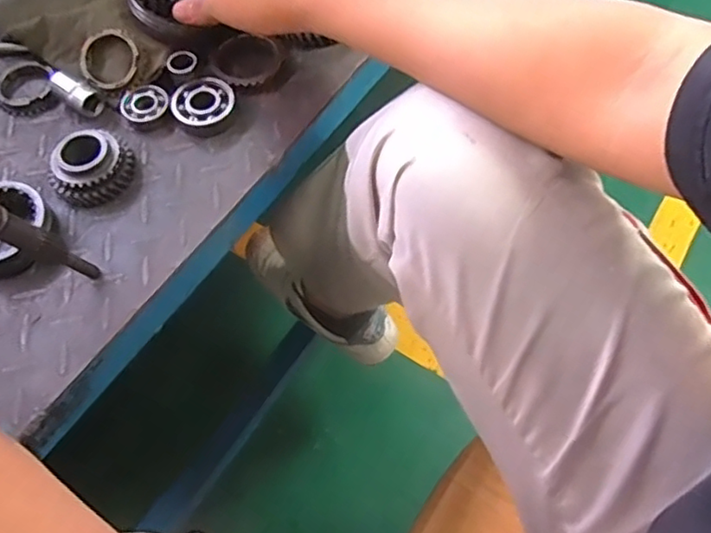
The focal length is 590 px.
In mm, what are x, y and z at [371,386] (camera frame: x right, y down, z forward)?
(27, 199, 986)

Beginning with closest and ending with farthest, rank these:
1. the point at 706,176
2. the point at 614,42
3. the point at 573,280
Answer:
the point at 706,176 < the point at 614,42 < the point at 573,280

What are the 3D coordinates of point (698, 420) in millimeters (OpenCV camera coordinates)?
(233, 105, 403)

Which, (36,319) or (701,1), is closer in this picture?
(36,319)

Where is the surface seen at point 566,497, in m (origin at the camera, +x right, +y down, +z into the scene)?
(0.156, 0.170, 0.437)

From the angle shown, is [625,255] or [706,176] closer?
[706,176]

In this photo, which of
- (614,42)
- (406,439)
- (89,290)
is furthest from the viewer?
(406,439)

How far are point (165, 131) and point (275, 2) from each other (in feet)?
0.46

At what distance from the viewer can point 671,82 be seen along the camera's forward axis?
0.998 feet

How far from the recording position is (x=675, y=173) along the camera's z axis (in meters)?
0.30

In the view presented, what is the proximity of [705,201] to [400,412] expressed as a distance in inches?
28.79

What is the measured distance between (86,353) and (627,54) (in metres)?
0.38

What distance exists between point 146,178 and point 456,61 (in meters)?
0.26

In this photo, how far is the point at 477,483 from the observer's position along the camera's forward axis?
60.9cm

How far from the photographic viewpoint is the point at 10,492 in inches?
8.41

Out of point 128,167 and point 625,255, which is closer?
point 625,255

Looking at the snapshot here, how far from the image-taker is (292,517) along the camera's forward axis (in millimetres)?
948

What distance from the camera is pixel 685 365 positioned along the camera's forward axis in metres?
0.40

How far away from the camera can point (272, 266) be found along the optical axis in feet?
2.76

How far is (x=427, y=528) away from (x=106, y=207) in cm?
43.2

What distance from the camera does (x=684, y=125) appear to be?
0.29 meters

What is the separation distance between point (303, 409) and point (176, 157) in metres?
0.61

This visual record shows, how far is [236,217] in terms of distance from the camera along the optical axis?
0.47m
